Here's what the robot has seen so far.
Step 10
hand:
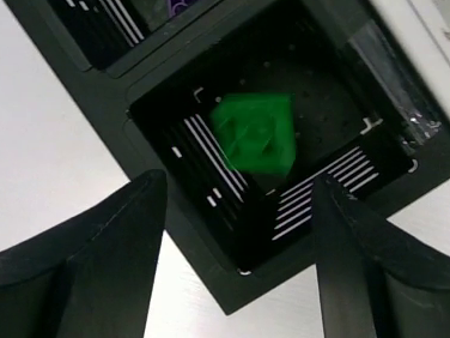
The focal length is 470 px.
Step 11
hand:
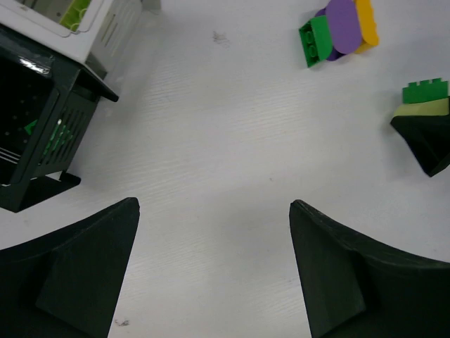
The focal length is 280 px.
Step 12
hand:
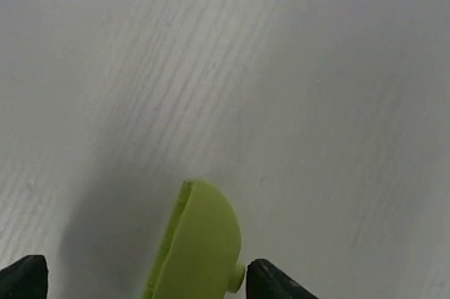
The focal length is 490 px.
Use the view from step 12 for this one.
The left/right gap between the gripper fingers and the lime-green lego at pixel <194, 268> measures 1.5 cm right.
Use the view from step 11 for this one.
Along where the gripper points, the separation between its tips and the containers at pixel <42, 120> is 5.6 cm.
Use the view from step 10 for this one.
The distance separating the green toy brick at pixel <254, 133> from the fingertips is 9.8 cm.
